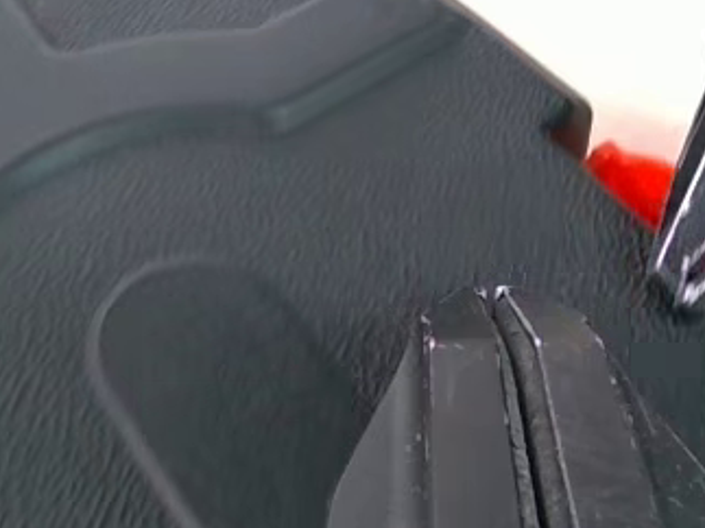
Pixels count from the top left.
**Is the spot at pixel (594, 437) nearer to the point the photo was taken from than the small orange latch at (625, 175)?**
Yes

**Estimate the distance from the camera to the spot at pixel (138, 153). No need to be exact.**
118 mm from the camera.

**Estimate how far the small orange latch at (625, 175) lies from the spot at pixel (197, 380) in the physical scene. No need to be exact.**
That's roughly 67 mm.

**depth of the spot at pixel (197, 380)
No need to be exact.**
Its depth is about 96 mm.

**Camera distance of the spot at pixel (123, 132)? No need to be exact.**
It's roughly 119 mm from the lens.

